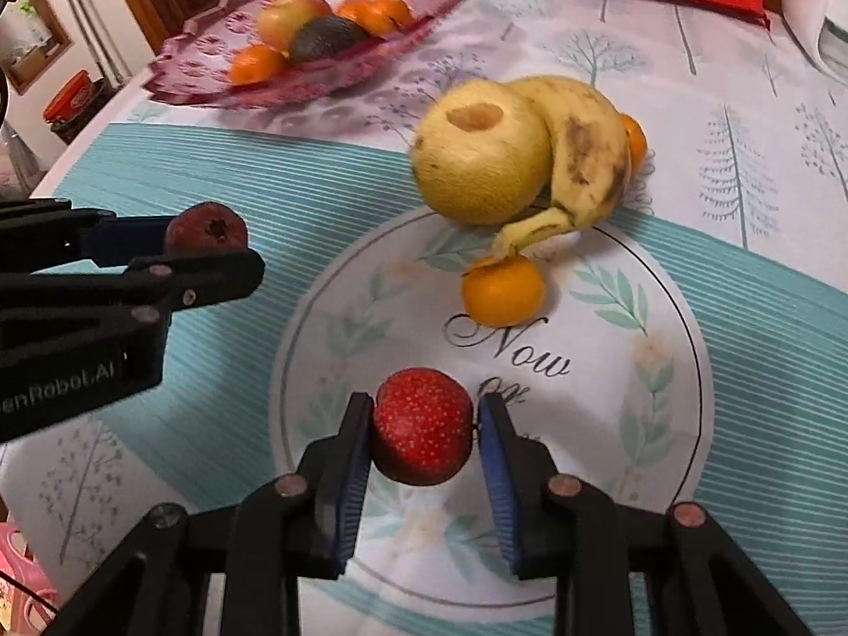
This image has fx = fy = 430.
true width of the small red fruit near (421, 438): 27 mm
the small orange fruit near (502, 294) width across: 34 mm
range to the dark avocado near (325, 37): 251 mm
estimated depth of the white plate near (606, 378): 170 mm
